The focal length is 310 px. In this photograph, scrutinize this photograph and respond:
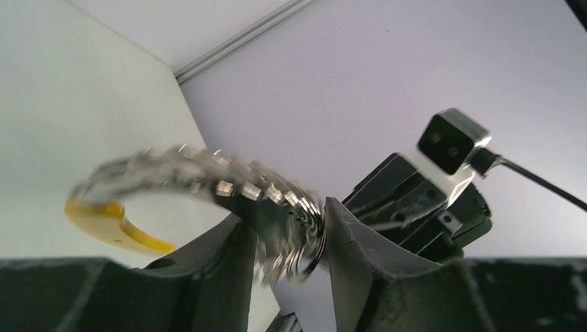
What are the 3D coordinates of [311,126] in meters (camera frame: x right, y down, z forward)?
(0.046, -0.104, 0.813)

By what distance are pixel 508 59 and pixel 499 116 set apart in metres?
0.14

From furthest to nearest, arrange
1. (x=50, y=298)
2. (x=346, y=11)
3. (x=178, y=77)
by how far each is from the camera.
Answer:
1. (x=178, y=77)
2. (x=346, y=11)
3. (x=50, y=298)

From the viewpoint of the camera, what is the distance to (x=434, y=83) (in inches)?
29.82

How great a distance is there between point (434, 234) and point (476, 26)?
28.56 inches

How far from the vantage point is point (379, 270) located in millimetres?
64

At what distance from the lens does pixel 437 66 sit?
759 mm

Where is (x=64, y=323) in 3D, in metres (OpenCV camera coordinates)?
(-0.023, 0.016, 0.030)

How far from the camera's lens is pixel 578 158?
68.0 centimetres

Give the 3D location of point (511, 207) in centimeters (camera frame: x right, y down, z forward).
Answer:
(50.0, 9.5, 69.7)

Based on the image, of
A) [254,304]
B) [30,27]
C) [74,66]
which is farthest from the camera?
[254,304]

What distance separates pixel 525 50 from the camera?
0.72 m

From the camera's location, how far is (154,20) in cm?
68.2

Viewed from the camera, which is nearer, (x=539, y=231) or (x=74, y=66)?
(x=74, y=66)

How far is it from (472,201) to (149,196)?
1.489ft

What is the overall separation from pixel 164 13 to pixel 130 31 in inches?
3.28

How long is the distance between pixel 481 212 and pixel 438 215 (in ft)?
0.27

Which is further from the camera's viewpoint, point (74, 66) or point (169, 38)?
point (169, 38)

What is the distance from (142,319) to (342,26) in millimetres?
879

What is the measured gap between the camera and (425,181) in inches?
9.33

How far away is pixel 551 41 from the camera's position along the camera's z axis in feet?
2.34

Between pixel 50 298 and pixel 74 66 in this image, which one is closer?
pixel 50 298

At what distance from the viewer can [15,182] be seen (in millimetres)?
310
